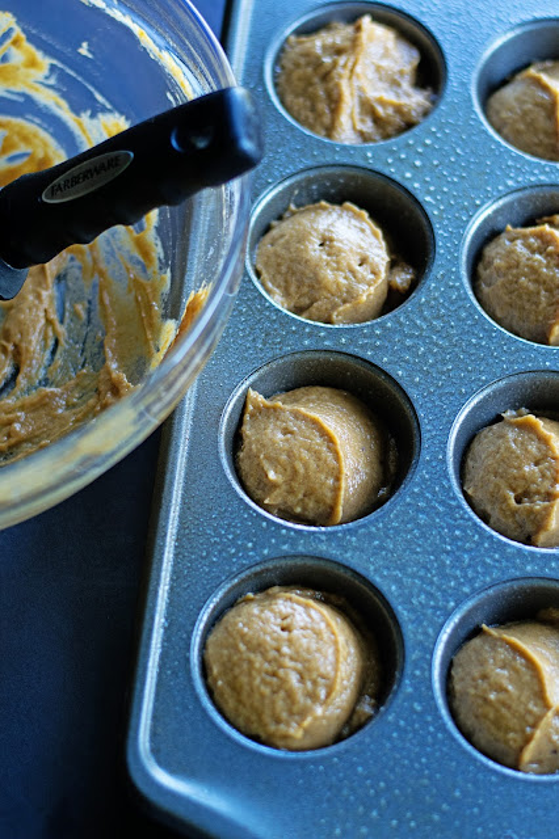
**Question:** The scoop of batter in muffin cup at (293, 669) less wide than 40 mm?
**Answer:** no

